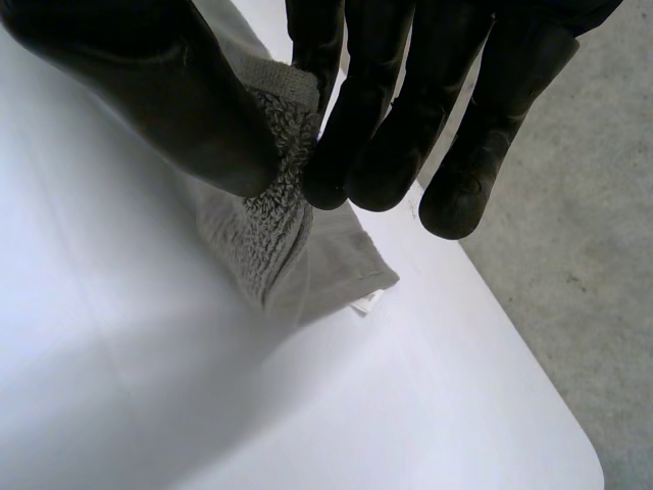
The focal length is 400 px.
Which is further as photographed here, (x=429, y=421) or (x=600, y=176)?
(x=600, y=176)

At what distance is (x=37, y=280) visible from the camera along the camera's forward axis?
23.1cm

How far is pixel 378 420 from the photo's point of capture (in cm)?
33.9

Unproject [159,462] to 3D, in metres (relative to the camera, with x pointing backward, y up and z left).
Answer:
(-0.221, -0.123, 0.090)

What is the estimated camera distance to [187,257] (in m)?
0.304

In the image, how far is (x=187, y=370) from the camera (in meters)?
0.255

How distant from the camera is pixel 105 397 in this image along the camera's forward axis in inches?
8.55

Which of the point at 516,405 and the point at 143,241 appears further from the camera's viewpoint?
the point at 516,405

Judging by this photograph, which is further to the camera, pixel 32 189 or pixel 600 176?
pixel 600 176

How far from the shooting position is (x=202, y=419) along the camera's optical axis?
0.243 m

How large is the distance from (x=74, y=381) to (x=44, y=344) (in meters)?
0.026

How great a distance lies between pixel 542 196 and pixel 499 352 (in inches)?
8.94

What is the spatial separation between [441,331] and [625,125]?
1.136ft

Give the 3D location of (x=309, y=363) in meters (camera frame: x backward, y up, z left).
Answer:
(-0.326, -0.099, 0.011)

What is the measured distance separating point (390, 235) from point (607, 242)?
285mm

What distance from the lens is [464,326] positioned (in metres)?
0.528

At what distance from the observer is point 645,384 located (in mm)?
519

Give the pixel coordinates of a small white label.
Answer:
[369,300]
